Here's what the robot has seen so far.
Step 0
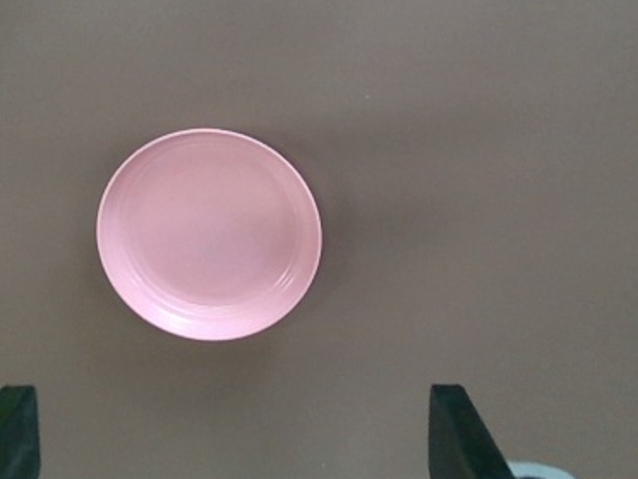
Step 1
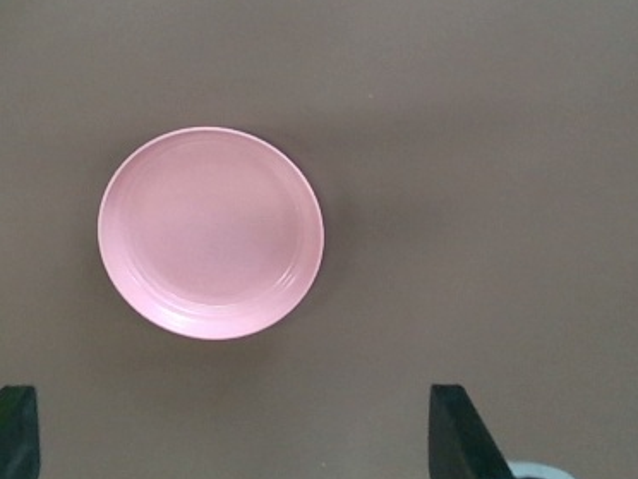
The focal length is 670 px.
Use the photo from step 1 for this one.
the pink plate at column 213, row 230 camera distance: 60.5 cm.
